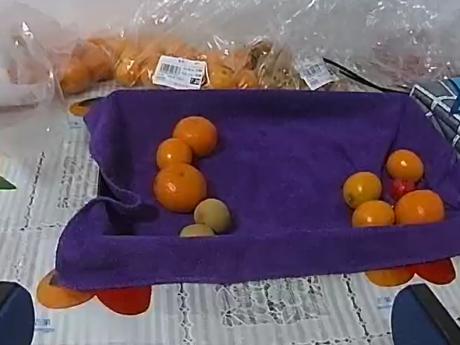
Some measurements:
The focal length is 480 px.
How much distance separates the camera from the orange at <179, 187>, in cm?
37.2 cm
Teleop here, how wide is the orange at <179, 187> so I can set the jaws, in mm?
41 mm
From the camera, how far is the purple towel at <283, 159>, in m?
0.452 m
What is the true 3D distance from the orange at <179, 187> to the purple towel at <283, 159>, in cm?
12.4 cm
